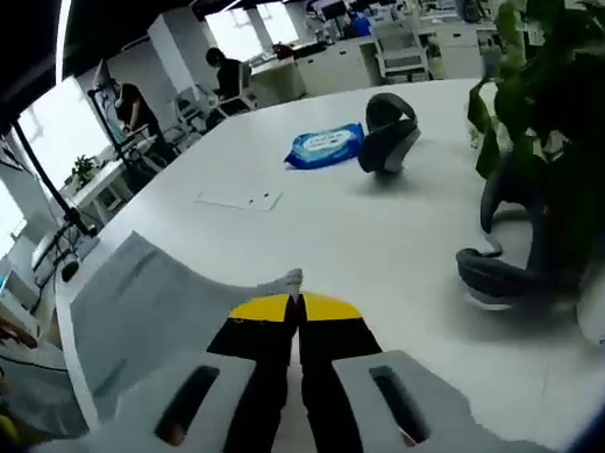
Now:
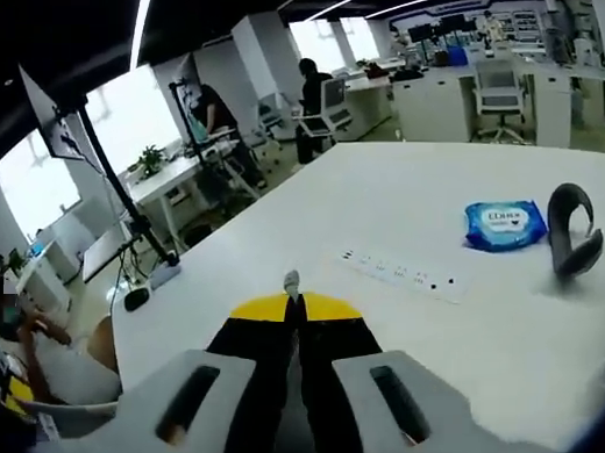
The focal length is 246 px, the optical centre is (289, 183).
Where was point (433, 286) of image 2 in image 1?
[251, 201]
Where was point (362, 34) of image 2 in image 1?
[279, 18]
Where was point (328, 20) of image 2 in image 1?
[244, 8]
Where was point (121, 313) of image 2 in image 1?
[60, 285]
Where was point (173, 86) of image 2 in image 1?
[92, 93]
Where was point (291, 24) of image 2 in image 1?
[207, 17]
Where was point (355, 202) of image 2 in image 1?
[219, 158]
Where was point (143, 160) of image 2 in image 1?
[76, 171]
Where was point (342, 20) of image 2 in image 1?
[259, 7]
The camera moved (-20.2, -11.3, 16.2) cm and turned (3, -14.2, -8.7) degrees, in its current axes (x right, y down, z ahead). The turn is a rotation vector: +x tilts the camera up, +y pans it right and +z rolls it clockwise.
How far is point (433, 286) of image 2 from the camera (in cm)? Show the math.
Match in image 1: (251, 201)
Lens distortion: too large to triangulate
Depth ≈ 33.8 cm
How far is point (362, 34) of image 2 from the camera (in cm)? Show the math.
Match in image 1: (279, 18)
Lens distortion: too large to triangulate
Depth ≈ 572.7 cm
